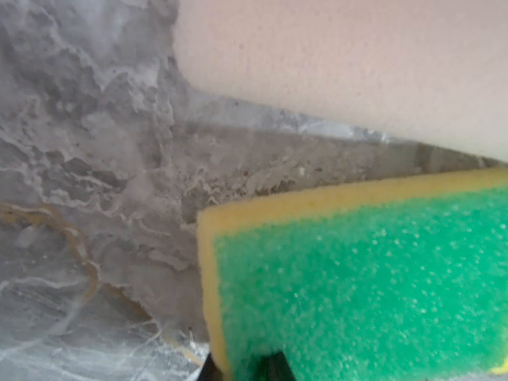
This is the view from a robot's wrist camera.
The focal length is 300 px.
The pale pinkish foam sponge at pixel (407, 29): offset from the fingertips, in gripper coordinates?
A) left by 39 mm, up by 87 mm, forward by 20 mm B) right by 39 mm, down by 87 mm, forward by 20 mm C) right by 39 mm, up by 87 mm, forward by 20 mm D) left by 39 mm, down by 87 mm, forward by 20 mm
C

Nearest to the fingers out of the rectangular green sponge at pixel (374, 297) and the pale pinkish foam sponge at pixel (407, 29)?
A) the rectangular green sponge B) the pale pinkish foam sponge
A

